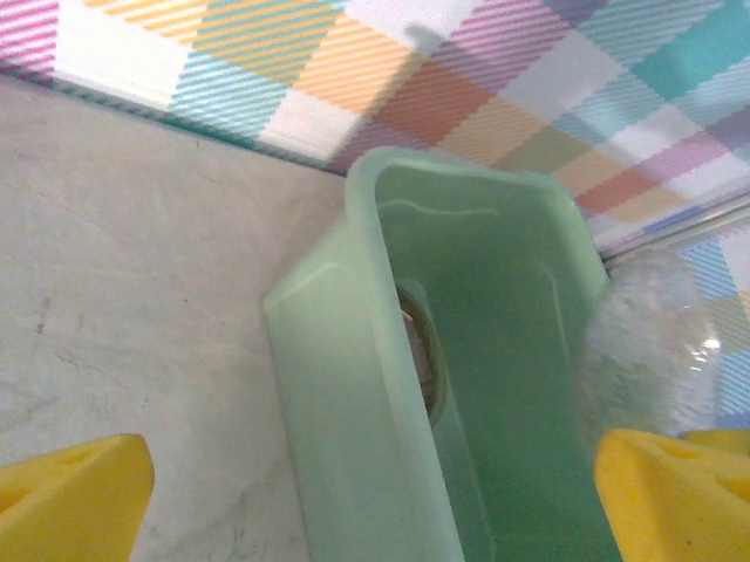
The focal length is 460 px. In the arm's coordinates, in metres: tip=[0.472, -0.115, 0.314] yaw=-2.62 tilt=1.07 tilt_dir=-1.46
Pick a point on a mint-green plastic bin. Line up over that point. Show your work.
Mint-green plastic bin: at (493, 251)
Spot straight below the gripper: (113, 500)
Error right in the picture ≈ 0.268 m
Error up in the picture ≈ 0.221 m
Picture right, in the arm's axes = (cos(yaw), sin(yaw)) = (cos(-2.62), sin(-2.62)) = (-0.867, -0.498)
Picture up, in the arm's axes = (-sin(yaw), cos(yaw)) = (0.498, -0.867)
Move = error right × picture right + error up × picture up = 0.268 × (-0.867, -0.498) + 0.221 × (0.498, -0.867) = (-0.122, -0.325) m
New position = tip + move = (0.472, -0.115) + (-0.122, -0.325) = (0.350, -0.440) m
Distance to move = √((-0.122)² + (-0.325)²) = 0.347 m
Already lined up (within 0.02 m)? 0.347 ≥ 0.02, so no
